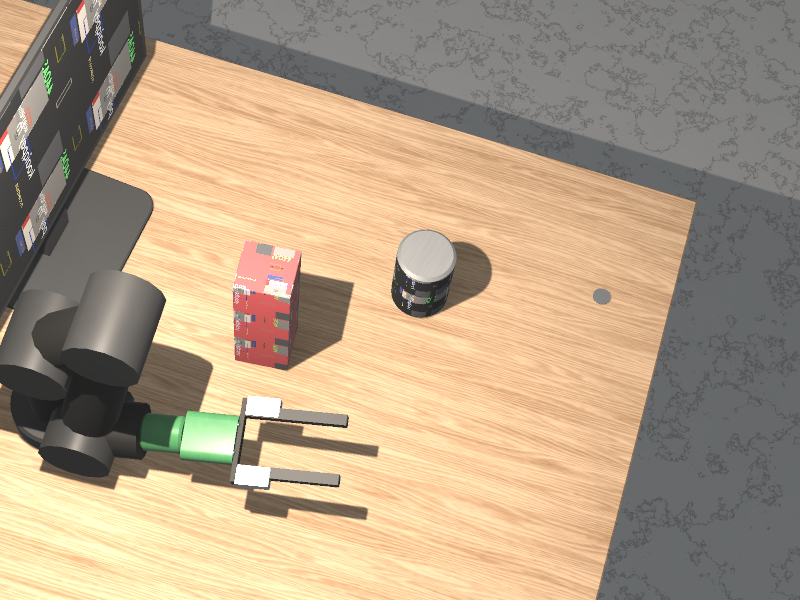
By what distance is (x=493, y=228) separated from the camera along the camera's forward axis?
84.63 inches

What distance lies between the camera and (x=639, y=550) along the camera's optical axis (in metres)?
2.916

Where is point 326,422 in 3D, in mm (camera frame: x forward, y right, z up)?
(1890, -86, -144)

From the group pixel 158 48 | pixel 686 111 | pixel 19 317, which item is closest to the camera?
pixel 19 317

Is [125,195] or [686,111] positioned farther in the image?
[686,111]

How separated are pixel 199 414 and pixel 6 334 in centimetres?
24.8

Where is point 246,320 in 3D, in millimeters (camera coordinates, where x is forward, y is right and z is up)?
(1924, -183, -24)

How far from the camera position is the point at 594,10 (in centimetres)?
344.0

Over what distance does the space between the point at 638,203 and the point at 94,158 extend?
73.3 cm

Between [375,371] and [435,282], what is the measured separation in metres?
0.145

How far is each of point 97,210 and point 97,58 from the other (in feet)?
0.798

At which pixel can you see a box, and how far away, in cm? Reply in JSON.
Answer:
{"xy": [266, 304], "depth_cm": 187.5}

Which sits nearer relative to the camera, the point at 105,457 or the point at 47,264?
the point at 105,457

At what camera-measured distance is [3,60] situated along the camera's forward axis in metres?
2.205

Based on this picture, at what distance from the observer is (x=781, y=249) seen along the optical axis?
3.217 meters

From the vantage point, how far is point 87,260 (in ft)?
6.792

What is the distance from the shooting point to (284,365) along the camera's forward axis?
2021mm

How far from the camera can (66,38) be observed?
180.9 cm
